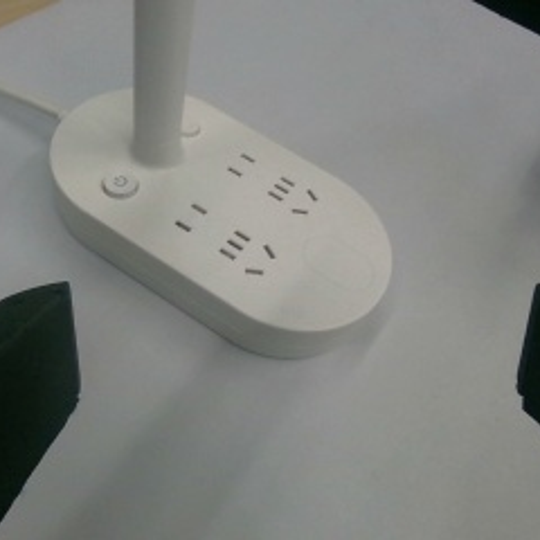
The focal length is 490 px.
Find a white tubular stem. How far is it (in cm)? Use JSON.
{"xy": [167, 30], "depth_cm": 17.9}
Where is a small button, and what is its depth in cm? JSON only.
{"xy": [120, 185], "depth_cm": 22.4}
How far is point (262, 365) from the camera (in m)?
0.224
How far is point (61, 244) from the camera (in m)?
0.238
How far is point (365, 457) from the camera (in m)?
0.210
